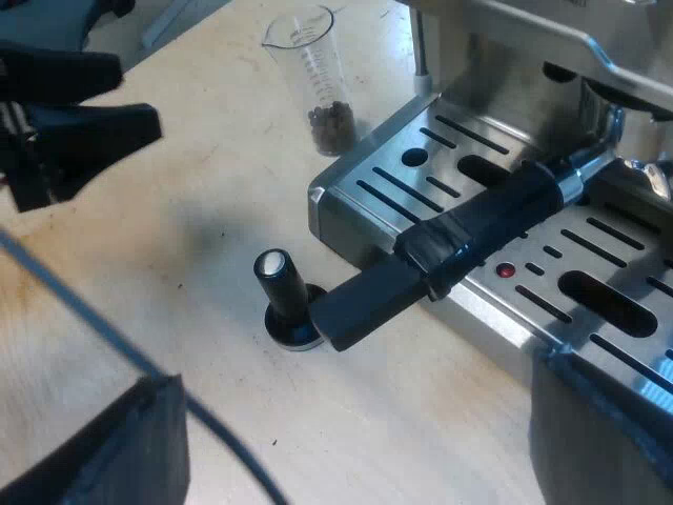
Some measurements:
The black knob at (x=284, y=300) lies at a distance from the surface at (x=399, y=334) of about 8 cm.
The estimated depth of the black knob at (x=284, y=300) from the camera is 42 cm.
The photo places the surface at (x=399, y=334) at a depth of 43 cm.
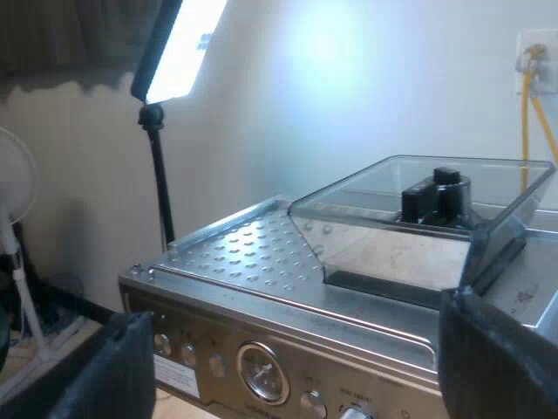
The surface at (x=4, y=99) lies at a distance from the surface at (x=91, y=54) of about 73 cm.
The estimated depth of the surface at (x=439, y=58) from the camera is 110 cm.
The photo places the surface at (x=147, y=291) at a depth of 41 cm.
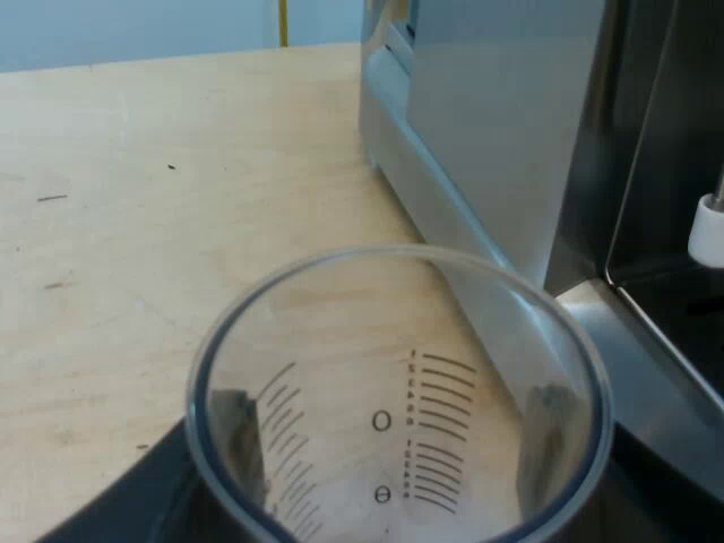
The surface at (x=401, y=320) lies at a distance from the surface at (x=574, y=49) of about 9 cm.
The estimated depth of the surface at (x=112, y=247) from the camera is 29 cm.
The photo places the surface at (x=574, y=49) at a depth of 16 cm.
